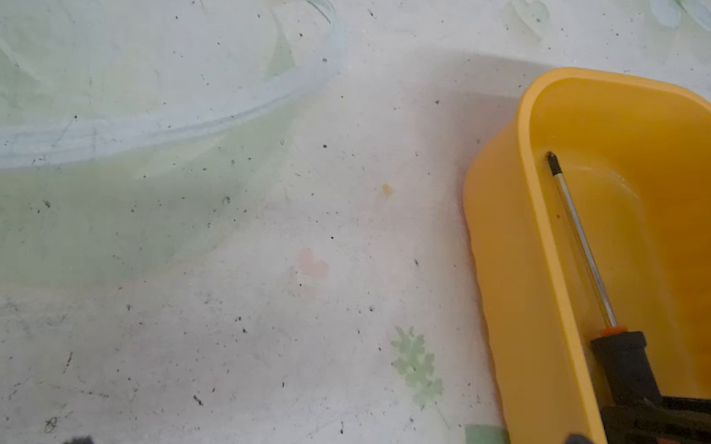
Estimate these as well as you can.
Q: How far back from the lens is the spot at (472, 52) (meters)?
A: 0.315m
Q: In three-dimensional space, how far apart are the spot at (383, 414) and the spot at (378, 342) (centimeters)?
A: 2.9cm
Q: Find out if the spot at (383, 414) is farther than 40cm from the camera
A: no
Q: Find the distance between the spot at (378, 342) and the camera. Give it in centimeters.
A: 22.3cm
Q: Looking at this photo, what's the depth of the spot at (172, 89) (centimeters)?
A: 22.7cm
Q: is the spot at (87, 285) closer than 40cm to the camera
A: yes
